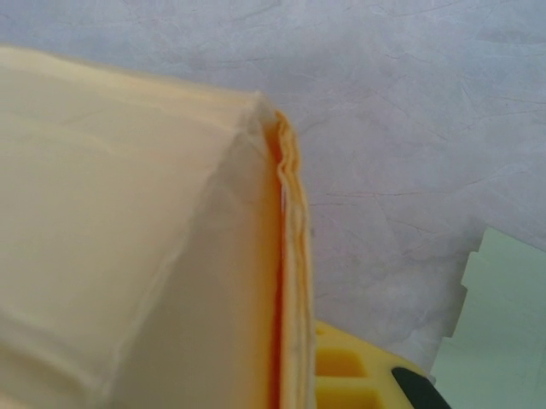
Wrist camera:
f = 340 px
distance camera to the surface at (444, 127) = 211 mm
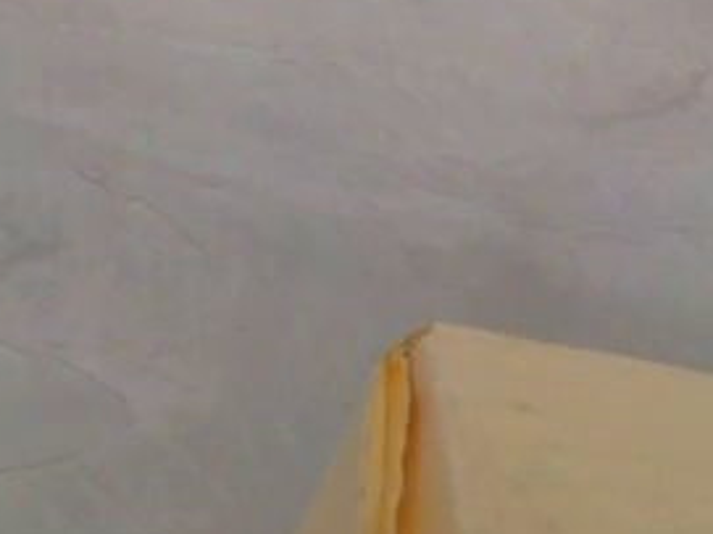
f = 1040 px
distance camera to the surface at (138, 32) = 355 mm
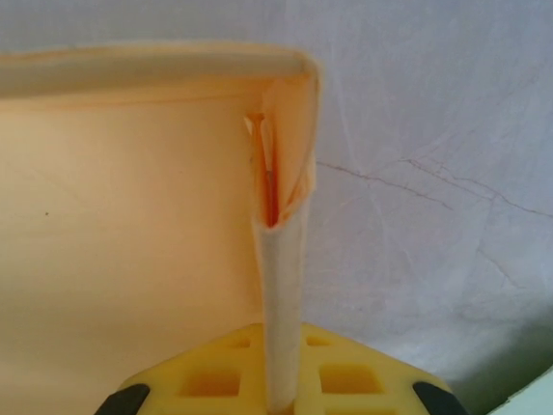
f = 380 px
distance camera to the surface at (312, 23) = 68 mm
